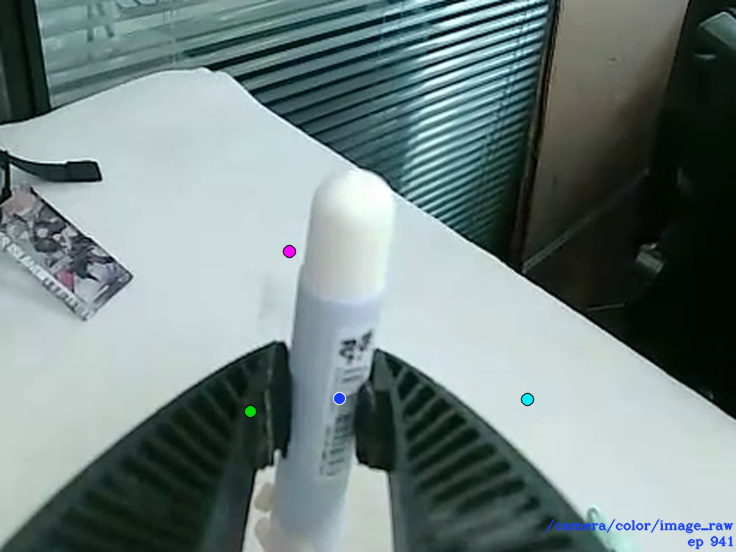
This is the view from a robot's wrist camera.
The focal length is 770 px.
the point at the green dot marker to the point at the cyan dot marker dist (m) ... 0.40
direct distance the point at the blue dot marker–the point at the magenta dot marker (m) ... 0.45
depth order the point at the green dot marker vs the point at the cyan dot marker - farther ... point at the cyan dot marker
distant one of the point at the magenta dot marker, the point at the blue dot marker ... point at the magenta dot marker
